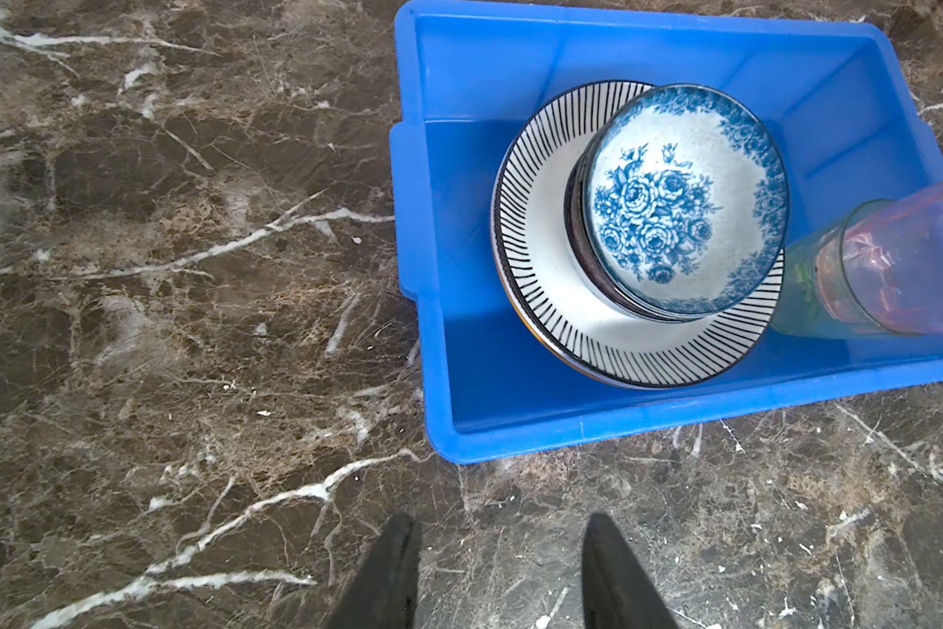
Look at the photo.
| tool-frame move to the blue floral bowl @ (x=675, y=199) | Right 11.5 cm, up 0.6 cm and forward 21.6 cm. |
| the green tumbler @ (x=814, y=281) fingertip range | 29.9 cm. |
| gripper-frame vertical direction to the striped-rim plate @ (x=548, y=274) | Down. |
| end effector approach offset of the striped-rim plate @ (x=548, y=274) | 21.0 cm. |
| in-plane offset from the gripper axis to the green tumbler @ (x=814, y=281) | Right 21.4 cm and down 4.3 cm. |
